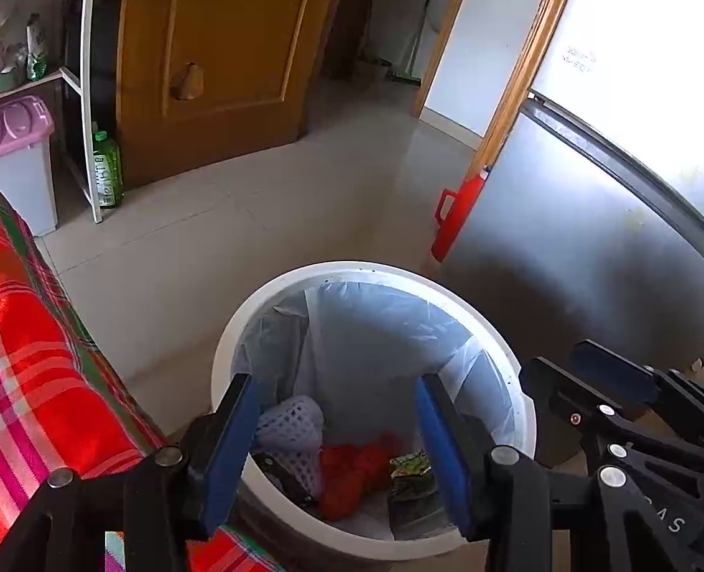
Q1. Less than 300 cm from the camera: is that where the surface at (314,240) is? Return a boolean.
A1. True

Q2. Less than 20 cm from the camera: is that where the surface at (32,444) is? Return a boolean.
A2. True

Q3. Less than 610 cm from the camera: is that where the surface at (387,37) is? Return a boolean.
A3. True

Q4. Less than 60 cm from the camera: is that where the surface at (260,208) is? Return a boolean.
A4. False

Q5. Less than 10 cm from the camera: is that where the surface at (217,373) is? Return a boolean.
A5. False

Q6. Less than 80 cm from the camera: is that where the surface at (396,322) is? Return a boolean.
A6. True

